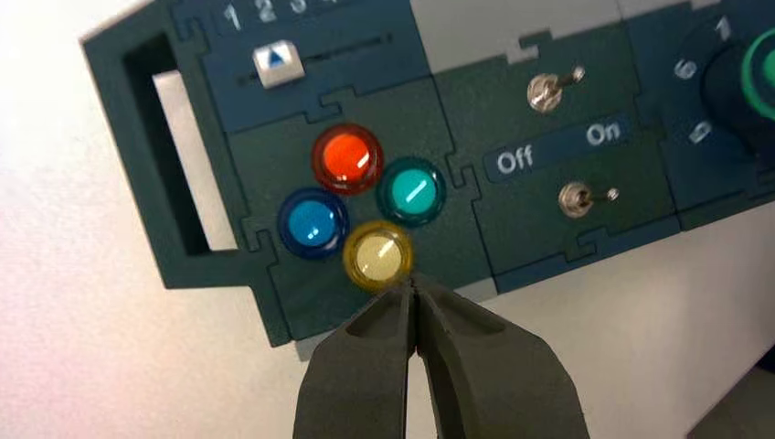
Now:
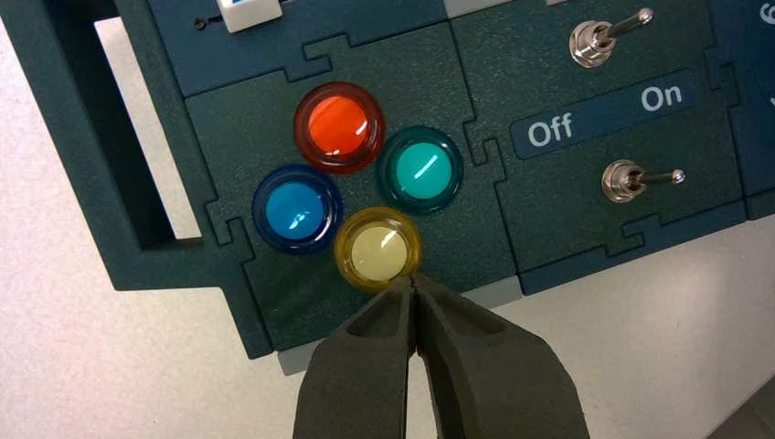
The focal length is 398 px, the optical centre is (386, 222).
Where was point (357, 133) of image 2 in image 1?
[361, 163]
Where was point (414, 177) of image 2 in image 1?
[406, 197]
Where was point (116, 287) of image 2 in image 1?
[166, 286]
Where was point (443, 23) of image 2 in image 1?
[428, 77]
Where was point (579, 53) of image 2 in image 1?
[535, 100]
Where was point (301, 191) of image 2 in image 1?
[316, 208]
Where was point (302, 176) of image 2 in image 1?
[318, 196]
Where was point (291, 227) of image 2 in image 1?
[308, 237]
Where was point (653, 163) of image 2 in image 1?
[599, 185]
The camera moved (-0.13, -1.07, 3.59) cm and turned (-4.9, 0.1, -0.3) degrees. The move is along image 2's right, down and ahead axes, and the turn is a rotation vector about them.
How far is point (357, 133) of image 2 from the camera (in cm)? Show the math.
Same point in image 1: (361, 163)
Lens distortion: small
With the camera's turn undone = (361, 163) rotated by (4.9, -0.1, 0.3) degrees = (360, 128)
Disparity in y = 128 - 133 = -5 px, too small to triangulate
Estimated depth ≈ 13.8 cm
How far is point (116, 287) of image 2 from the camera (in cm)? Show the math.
Same point in image 1: (166, 286)
Lens distortion: small
With the camera's turn undone = (166, 286) rotated by (4.9, -0.1, 0.3) degrees = (167, 250)
Disparity in x = 167 - 116 = 51 px
Pixels from centre = 167 - 386 = -219 px
Depth = (focal length * move right - pixels from centre * move ahead) / disparity = (398 * (-0.13) - (-219) * 3.59) / 51 = (-51.74 - (-786.21)) / 51 = 734.47 / 51 = 14.4 cm
